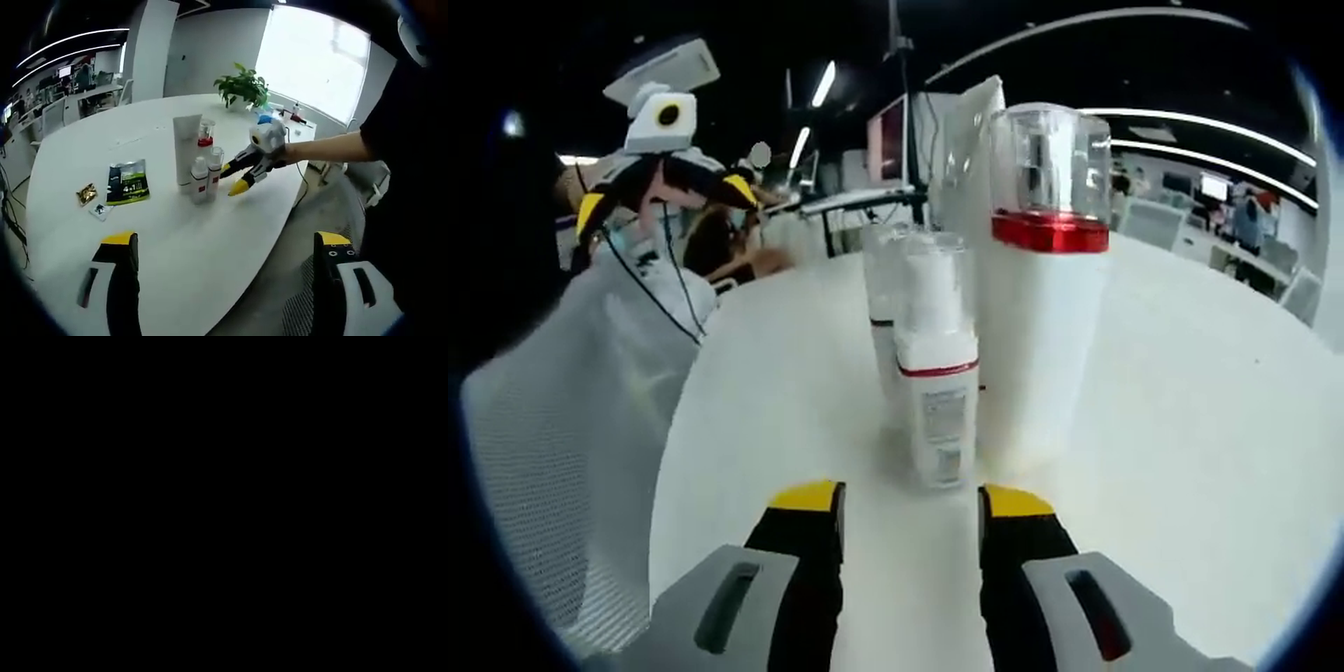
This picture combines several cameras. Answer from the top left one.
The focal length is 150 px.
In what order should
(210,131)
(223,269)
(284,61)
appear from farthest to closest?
(284,61) → (210,131) → (223,269)

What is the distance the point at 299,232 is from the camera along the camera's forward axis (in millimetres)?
291

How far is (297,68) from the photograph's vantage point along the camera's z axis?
177.9 centimetres

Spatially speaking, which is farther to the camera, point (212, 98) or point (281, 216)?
point (212, 98)

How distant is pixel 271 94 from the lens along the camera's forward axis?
2210 mm

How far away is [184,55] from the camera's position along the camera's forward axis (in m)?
2.652

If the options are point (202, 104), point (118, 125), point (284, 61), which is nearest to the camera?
point (118, 125)

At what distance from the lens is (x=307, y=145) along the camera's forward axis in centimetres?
34.0

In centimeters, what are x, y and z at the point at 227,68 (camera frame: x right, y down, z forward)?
(2.0, -189.5, 235.9)

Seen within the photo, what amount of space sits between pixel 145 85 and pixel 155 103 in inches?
82.04

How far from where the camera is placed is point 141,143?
0.475 m

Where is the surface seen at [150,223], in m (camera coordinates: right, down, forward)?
(-0.157, 0.114, 0.259)

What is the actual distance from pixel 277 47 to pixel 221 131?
2291 mm

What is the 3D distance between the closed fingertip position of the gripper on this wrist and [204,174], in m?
0.167

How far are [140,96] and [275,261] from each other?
10.460 ft

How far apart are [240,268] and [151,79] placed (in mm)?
3232

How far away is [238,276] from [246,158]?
27.4 cm

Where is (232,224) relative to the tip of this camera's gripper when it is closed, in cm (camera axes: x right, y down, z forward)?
(1.4, 7.1, 18.1)

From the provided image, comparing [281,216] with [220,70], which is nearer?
[281,216]

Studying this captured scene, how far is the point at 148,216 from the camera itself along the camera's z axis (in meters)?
0.273

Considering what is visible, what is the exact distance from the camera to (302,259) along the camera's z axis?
22.8 centimetres

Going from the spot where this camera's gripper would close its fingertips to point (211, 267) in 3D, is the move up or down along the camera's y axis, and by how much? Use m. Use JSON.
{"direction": "down", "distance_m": 0.126}

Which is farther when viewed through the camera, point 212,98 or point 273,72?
point 273,72

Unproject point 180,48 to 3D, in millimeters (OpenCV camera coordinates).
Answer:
(-1134, -2909, 2607)

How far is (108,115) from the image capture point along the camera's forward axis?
2.153 ft

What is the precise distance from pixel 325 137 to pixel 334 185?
2209 millimetres

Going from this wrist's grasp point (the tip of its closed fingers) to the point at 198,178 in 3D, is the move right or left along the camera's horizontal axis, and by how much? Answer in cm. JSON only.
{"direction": "left", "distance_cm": 5.2}
